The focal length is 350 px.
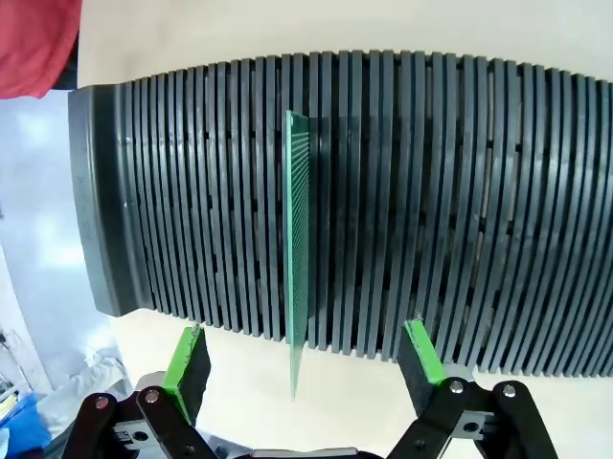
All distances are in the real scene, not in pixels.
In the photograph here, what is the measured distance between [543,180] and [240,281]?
18.9 centimetres

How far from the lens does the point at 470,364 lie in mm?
187

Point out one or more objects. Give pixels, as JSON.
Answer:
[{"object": "upright PCB", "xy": [298, 248]}]

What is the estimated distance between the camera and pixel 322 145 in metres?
0.180

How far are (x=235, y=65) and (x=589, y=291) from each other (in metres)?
0.242

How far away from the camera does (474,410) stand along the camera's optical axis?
0.277 feet

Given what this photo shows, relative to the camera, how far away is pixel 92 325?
1.860 meters

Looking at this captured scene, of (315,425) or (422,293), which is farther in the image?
(315,425)

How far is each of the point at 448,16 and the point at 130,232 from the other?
10.13 inches

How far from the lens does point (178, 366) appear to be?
0.108 meters

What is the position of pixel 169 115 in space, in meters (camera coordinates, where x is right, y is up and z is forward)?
(-0.089, 0.078, 0.204)

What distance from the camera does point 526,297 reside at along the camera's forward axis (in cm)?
16.4

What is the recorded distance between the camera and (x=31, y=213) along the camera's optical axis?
1.755 metres

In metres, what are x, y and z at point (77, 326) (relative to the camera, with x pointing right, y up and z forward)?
(-1.511, -0.606, 1.889)

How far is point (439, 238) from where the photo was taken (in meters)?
0.172

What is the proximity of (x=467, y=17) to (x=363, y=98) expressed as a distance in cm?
8.1

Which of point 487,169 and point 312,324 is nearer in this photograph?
point 487,169

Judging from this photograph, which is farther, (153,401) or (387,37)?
(387,37)
